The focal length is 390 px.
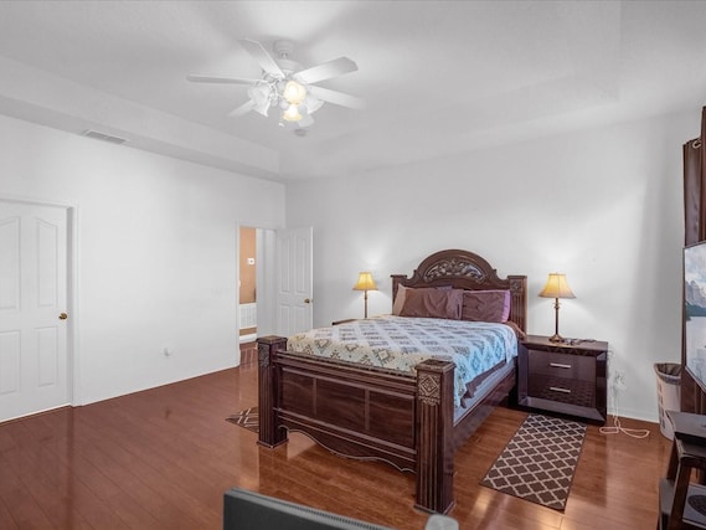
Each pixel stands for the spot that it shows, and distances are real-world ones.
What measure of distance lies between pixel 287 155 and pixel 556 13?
149 inches

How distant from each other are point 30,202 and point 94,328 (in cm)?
136

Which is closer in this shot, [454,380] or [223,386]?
[454,380]

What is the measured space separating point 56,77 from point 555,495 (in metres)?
4.88

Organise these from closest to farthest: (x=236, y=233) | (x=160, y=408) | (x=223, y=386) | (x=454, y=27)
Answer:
1. (x=454, y=27)
2. (x=160, y=408)
3. (x=223, y=386)
4. (x=236, y=233)

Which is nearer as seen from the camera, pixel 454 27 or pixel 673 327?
pixel 454 27

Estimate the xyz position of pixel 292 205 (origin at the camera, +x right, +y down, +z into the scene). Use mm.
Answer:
(-980, -959, 6306)

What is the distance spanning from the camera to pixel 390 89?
352 centimetres

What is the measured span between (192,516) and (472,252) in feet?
12.1

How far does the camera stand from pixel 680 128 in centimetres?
354

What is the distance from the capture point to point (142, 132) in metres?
3.93

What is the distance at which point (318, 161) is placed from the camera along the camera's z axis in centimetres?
531

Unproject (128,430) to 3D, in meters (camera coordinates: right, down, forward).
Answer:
(-1.93, 1.42, 3.34)

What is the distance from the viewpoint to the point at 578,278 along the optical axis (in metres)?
3.99

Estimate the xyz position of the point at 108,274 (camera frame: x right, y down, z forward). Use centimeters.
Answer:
(-264, 11, 420)

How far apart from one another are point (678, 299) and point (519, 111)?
2.21 m

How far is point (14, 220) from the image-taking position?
11.8 ft

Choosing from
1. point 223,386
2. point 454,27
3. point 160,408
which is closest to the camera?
point 454,27

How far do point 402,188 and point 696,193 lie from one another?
2969mm

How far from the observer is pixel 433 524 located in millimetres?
930

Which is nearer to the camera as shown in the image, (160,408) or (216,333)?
(160,408)

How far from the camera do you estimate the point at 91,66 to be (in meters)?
3.11

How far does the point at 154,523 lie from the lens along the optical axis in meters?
2.13
